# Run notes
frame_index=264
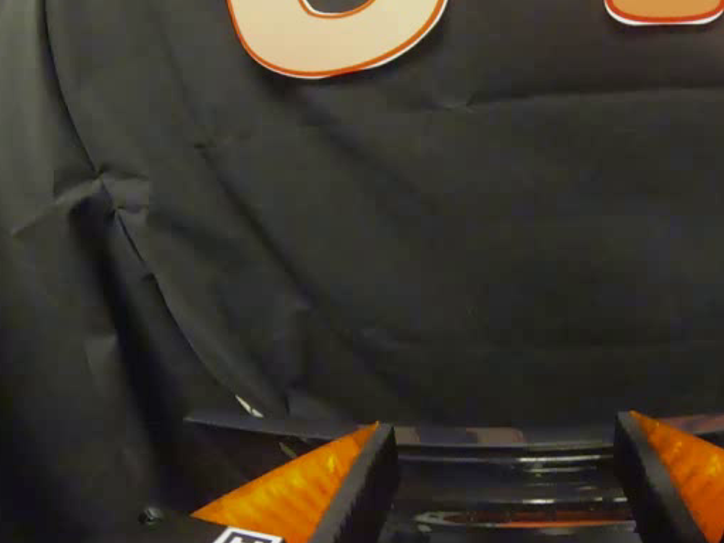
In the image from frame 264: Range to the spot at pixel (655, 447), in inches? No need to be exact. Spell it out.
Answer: four inches
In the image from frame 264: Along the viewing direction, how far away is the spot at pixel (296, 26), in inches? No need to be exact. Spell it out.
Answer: seventeen inches
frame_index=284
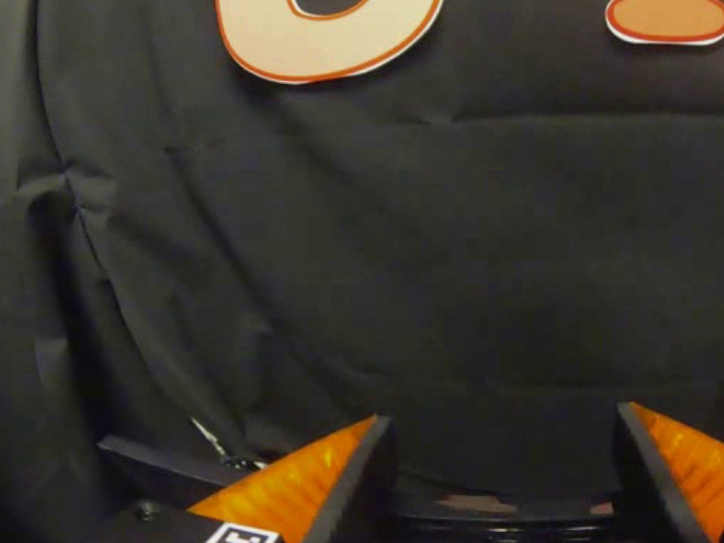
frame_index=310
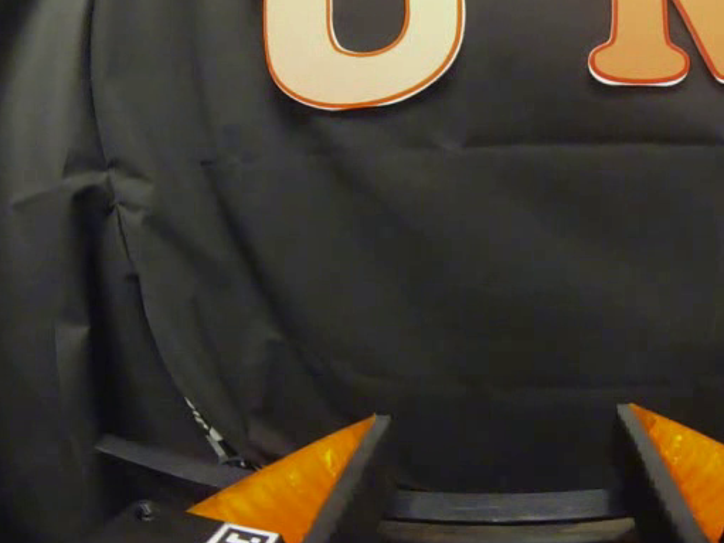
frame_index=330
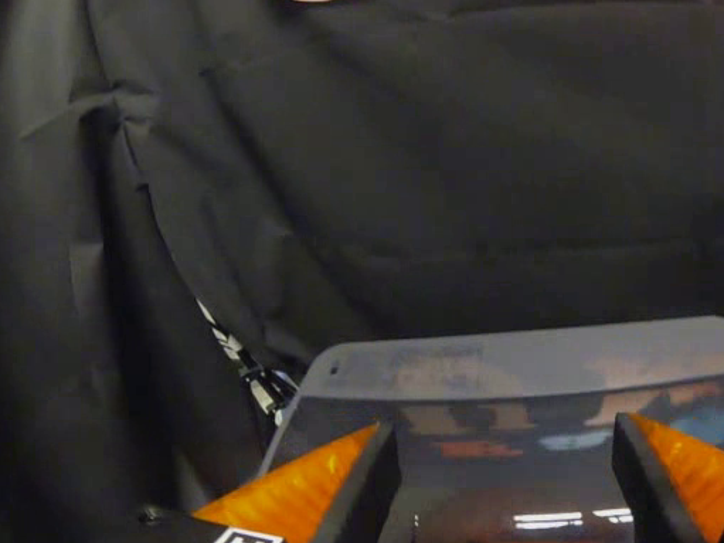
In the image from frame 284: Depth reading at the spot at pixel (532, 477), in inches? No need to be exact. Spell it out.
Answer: twenty-five inches
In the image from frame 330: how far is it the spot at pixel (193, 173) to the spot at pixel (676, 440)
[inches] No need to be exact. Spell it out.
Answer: twenty-eight inches
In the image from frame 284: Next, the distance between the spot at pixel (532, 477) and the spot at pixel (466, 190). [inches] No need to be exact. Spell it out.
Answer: twenty-two inches
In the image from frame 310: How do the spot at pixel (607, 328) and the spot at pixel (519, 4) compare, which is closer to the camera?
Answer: the spot at pixel (519, 4)
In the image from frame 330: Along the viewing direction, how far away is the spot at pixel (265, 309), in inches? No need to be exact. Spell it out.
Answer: thirty-two inches
